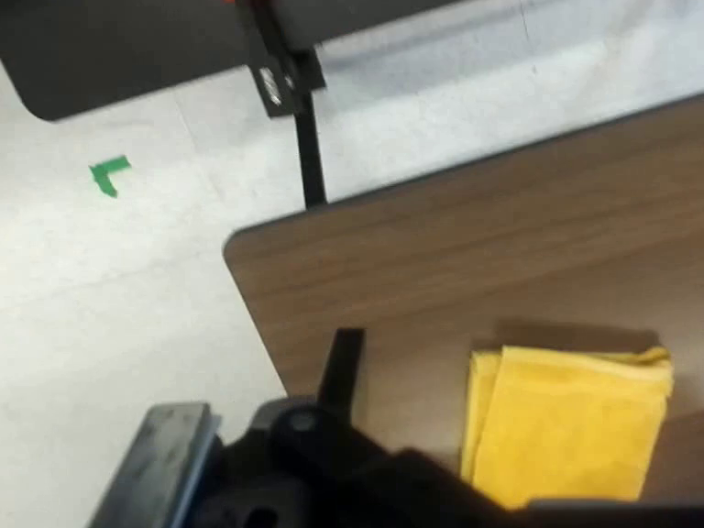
Ranking pixel (686, 32) and pixel (186, 137) by depth, the farther comes out as pixel (186, 137).
Measured from the camera, the farther of pixel (476, 96) and pixel (647, 260) is pixel (476, 96).
The distance from the camera to pixel (40, 329) comes out to 1.56 m.
Pixel (180, 155) sits 1.37 m from the camera.
The estimated distance from pixel (180, 155) to pixel (647, 260) is 1.05 m.
The distance between the lens and pixel (53, 348) is 1.58 m.
The distance of pixel (686, 32) from pixel (40, 329) is about 1.43 m.
The segment joining pixel (186, 137) and pixel (476, 96) has a length of 0.56 m.
